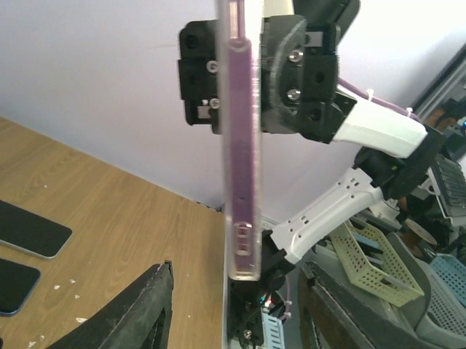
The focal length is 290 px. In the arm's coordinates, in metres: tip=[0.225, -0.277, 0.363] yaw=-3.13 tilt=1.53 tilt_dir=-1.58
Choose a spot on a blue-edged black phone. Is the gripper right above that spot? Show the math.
Blue-edged black phone: pixel (18, 278)
Spot straight below the gripper: (234, 279)
Gap right in the image ≈ -0.156 m
Gap up in the image ≈ 0.209 m
Image right, in the arm's axes = (cos(yaw), sin(yaw)) = (cos(-3.13), sin(-3.13)) = (-1.000, -0.012)
Image up, in the arm's axes = (-sin(yaw), cos(yaw)) = (0.012, -1.000)
Move = gap right × image right + gap up × image up = -0.156 × (-1.000, -0.012) + 0.209 × (0.012, -1.000) = (0.159, -0.207) m
Target = tip + move = (0.225, -0.277) + (0.159, -0.207) = (0.384, -0.484) m
Length of the move = √(0.159² + (-0.207)²) = 0.261 m
Lined up (within 0.02 m)? 0.261 ≥ 0.02, so no
